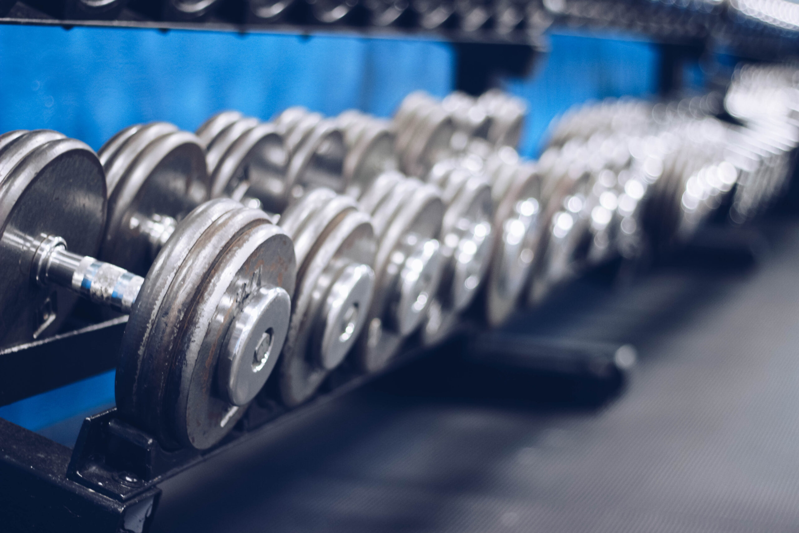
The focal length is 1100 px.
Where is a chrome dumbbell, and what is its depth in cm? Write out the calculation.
Location: (324, 290)
Endpoints: (304, 400), (342, 196)
Size in pixels = sqrt((342 - 304)^2 + (400 - 196)^2) = 208 px
Real size ≈ 19.0 cm
Depth = focal length * real size / size in pixels = 1100 * 19.0 / 208 = 100.5 cm
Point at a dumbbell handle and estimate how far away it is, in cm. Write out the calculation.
Location: (85, 275)
Endpoints: (34, 254), (137, 296)
Size in pixels = sqrt((137 - 34)^2 + (296 - 254)^2) = 111 px
Real size ≈ 9.0 cm
Depth = focal length * real size / size in pixels = 1100 * 9.0 / 111 = 89.2 cm
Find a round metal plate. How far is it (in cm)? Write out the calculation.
Location: (195, 319)
Endpoints: (152, 431), (240, 206)
Size in pixels = sqrt((240 - 152)^2 + (431 - 206)^2) = 242 px
Real size ≈ 19.0 cm
Depth = focal length * real size / size in pixels = 1100 * 19.0 / 242 = 86.4 cm
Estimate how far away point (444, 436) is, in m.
1.38
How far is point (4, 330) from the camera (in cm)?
90.6
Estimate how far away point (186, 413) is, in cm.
86.4
